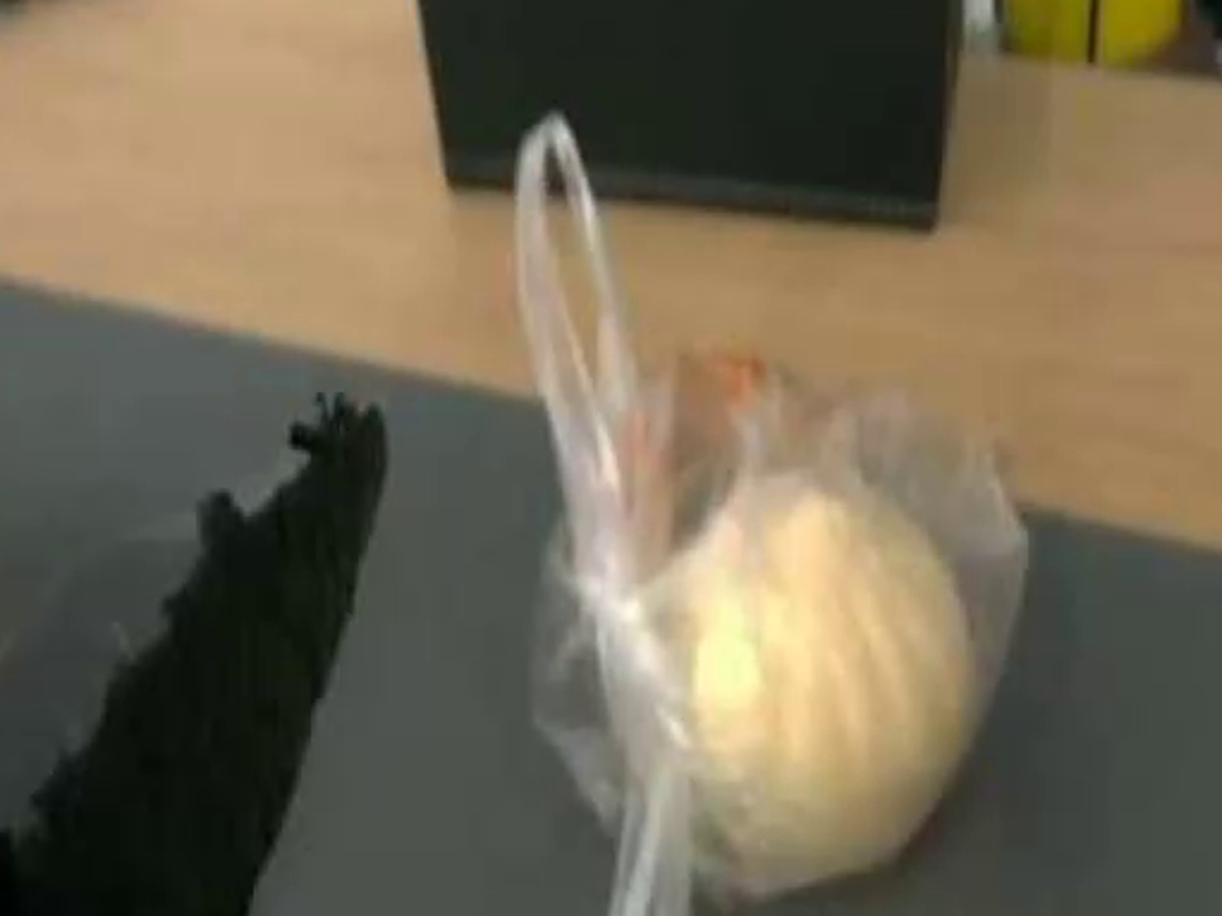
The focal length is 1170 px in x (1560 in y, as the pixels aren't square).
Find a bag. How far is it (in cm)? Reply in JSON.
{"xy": [783, 584], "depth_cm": 25.9}
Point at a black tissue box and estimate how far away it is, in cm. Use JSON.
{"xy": [742, 27], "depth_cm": 42.2}
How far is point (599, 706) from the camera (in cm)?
30.5
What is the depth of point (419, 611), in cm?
33.3
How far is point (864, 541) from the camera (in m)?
0.265
